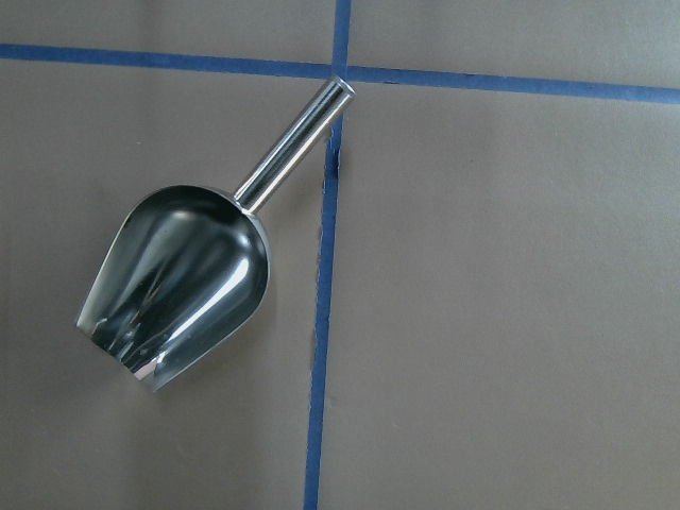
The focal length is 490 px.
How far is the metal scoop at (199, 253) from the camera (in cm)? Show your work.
Real size: about 22.8 cm
Edges: (115, 356), (341, 80)
Size in the image = sqrt((341 - 115)^2 + (356 - 80)^2) = 357 px
Distance from the camera = focal length * real size / size in the image = 490 * 22.8 / 357 = 31.3 cm
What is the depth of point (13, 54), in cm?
33.2
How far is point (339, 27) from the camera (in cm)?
33.3
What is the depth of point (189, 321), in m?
0.32
